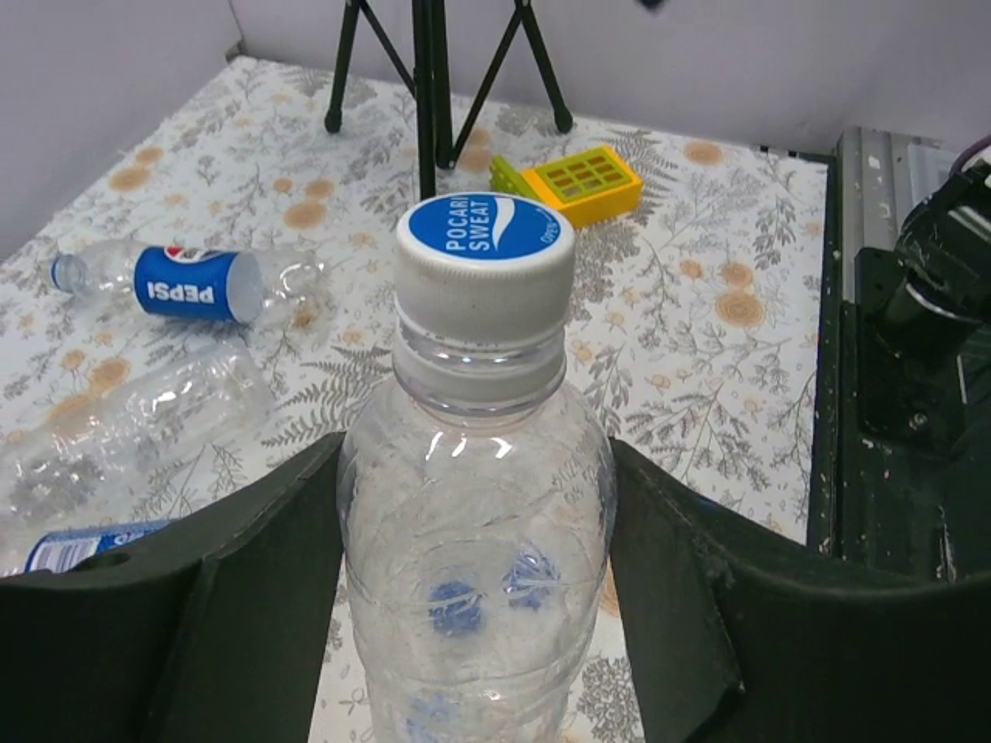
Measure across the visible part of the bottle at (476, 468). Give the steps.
True size ≈ 5.7 cm
Opposite edges: (339, 468), (613, 468)
Apparent size = 613 − 339 = 274 px
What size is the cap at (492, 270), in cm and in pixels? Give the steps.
True size ≈ 2.8 cm
Opposite edges: (397, 270), (573, 270)
Apparent size = 573 − 397 = 176 px
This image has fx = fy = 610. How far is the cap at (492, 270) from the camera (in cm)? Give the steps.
Depth = focal length × true size / apparent size = 610 × 2.8 / 176 = 9.7 cm
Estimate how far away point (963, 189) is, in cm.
36.6
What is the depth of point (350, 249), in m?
0.55
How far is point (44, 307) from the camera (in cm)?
51.7
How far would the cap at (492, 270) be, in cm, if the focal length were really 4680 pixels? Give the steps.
Depth = focal length × true size / apparent size = 4680 × 2.8 / 176 = 74.5 cm
